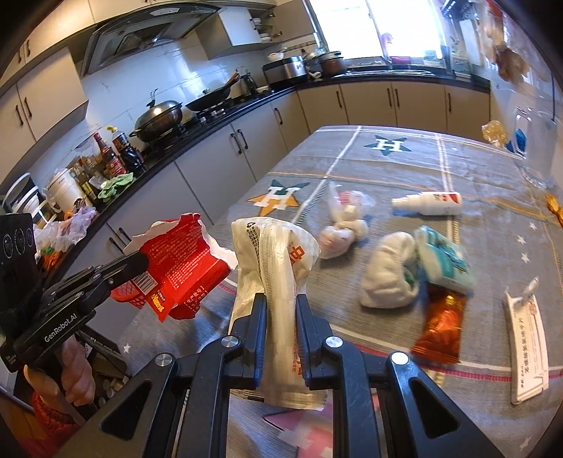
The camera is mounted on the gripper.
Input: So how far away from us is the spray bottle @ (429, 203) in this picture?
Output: 21.3 cm or so.
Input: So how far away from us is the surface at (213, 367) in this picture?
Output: 6.3 cm or so.
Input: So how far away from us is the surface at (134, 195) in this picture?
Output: 70.6 cm or so.
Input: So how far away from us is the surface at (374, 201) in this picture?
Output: 27.9 cm or so.
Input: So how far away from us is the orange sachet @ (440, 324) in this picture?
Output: 12.0 cm or so.
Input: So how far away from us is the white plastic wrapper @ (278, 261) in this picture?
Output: 11.8 cm or so.
